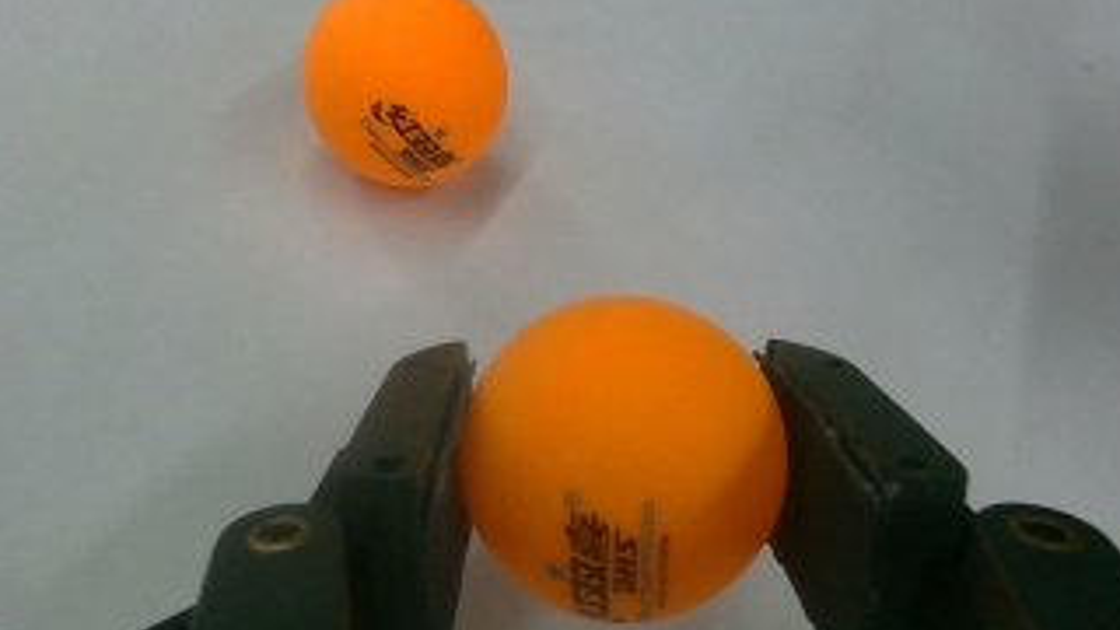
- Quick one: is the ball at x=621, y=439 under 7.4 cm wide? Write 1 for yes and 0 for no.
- 1
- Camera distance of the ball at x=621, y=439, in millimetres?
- 68 mm or so.
